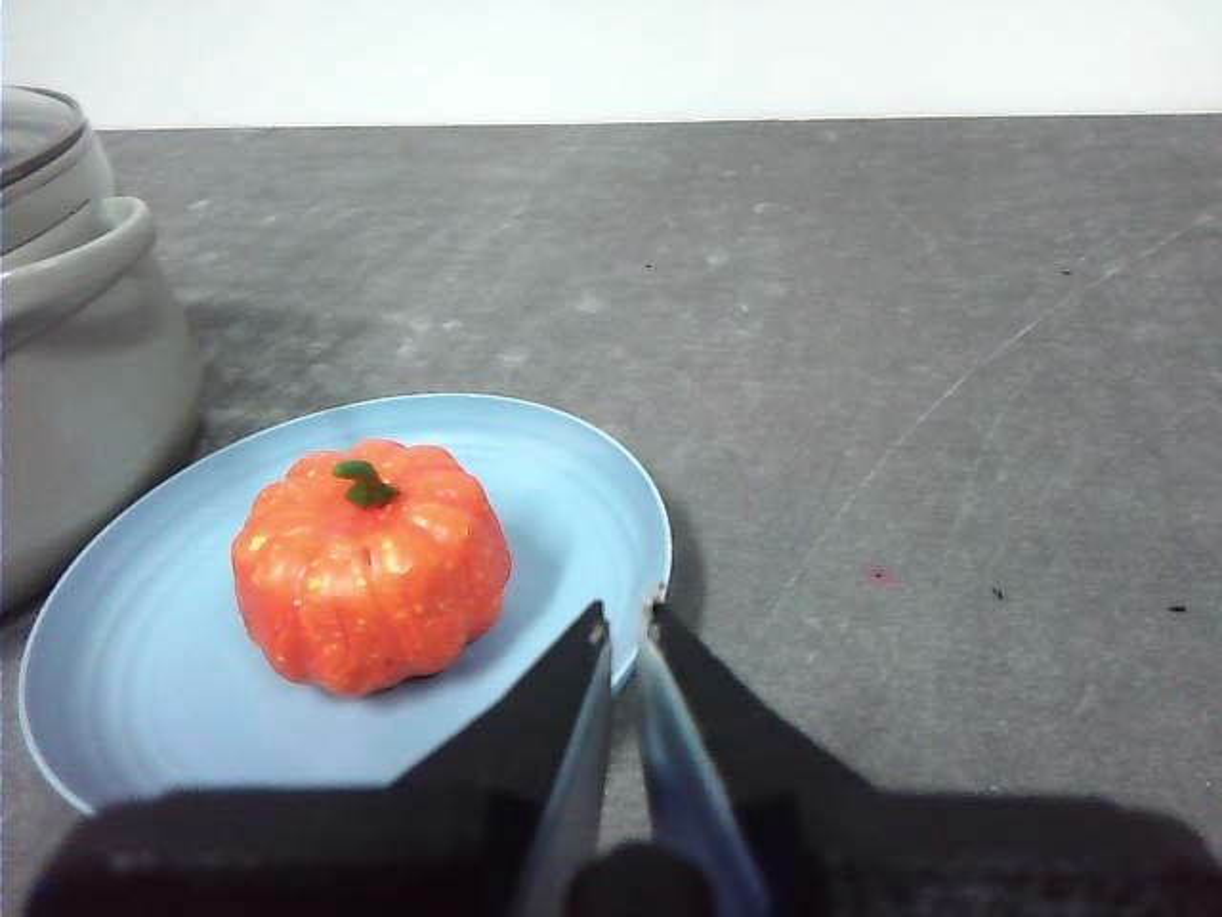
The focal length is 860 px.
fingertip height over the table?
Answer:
To bring its tips level with the table, the hand must descend 112 mm.
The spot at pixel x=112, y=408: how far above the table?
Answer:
Relative to the table, the height of the spot at pixel x=112, y=408 is 60 mm.
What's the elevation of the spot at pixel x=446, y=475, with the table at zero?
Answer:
Measured up from the table, the spot at pixel x=446, y=475 is at 54 mm.
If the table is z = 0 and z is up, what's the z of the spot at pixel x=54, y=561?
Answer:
The spot at pixel x=54, y=561 is 24 mm above the table.
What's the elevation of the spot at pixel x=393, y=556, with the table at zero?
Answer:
The spot at pixel x=393, y=556 is 54 mm above the table.
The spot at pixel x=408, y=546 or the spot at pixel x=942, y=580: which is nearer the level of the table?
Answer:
Of the spot at pixel x=408, y=546 and the spot at pixel x=942, y=580, the spot at pixel x=942, y=580 is lower.
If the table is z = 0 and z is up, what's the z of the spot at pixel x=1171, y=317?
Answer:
The spot at pixel x=1171, y=317 is 0 mm above the table.
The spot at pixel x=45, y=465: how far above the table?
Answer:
Measured up from the table, the spot at pixel x=45, y=465 is at 56 mm.
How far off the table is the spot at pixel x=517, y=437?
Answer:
Relative to the table, the height of the spot at pixel x=517, y=437 is 15 mm.
